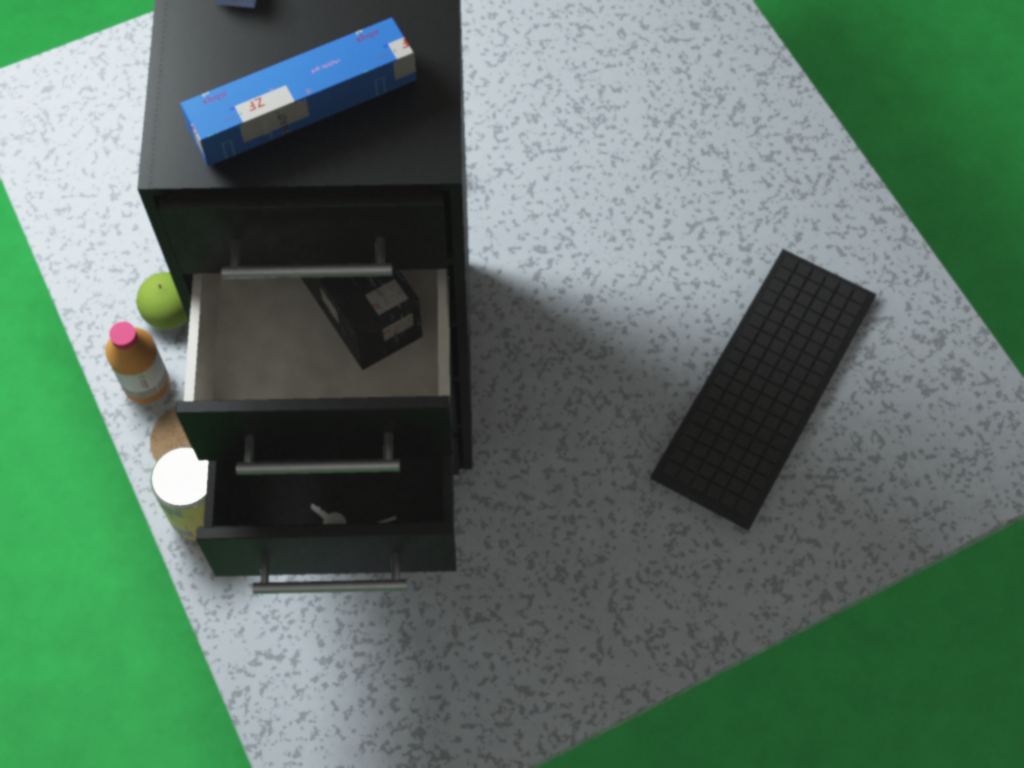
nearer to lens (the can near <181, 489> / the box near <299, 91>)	box
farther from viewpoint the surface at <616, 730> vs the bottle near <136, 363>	surface at <616, 730>
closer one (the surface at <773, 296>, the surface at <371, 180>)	surface at <371, 180>
